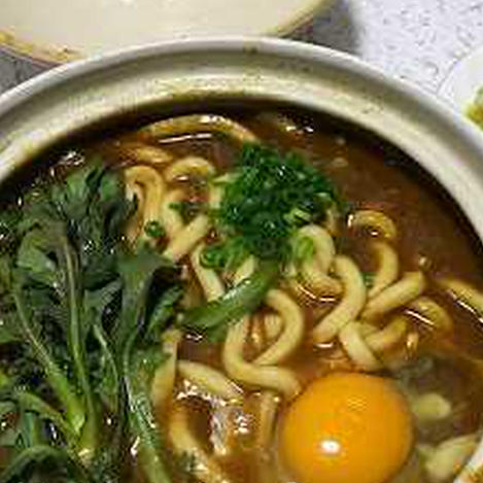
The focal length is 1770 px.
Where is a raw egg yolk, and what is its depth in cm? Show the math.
Location: (346, 435)
Endpoints: (286, 468), (405, 402)
Apparent span = √((405 - 286)² + (468 - 402)²) = 136 px
Actual span ≈ 4.1 cm
Distance = focal length · actual span / apparent span = 1770 · 4.1 / 136 = 53.4 cm
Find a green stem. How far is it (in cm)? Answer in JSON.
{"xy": [162, 474], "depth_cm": 52.0}
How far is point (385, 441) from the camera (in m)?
0.540
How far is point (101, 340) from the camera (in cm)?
53.2
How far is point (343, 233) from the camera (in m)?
0.572
